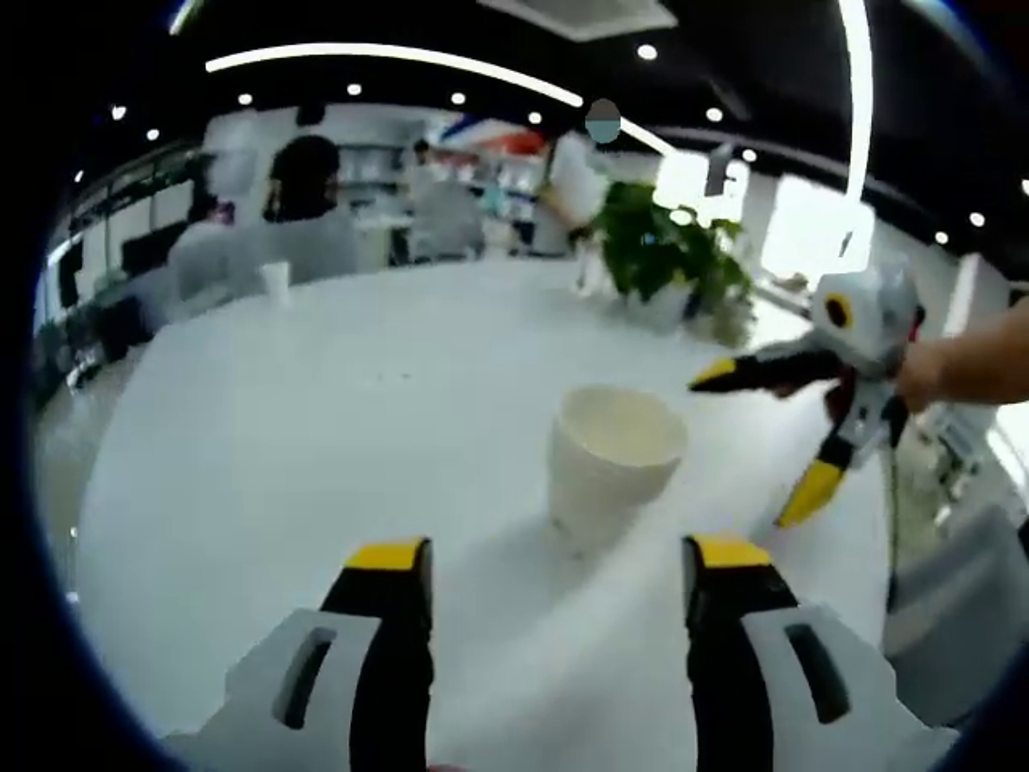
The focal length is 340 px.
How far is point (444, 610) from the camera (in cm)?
17.4
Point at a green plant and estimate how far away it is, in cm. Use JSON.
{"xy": [651, 250], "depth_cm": 60.7}
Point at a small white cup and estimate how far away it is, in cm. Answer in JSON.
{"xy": [616, 438], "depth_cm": 20.6}
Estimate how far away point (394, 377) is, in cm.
39.0
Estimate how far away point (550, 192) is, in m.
1.286
